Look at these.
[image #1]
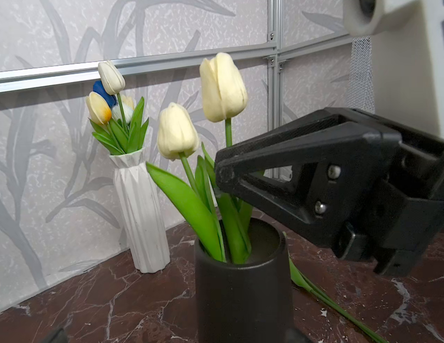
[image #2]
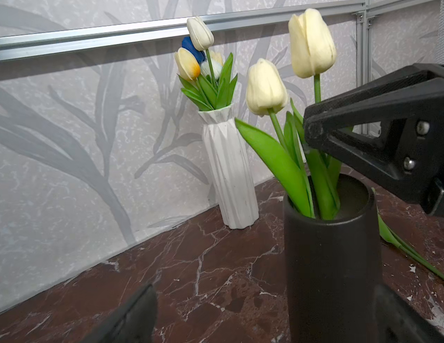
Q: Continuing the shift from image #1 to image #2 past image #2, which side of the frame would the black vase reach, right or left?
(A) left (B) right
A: (B)
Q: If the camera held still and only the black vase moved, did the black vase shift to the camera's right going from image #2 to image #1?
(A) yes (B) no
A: (B)
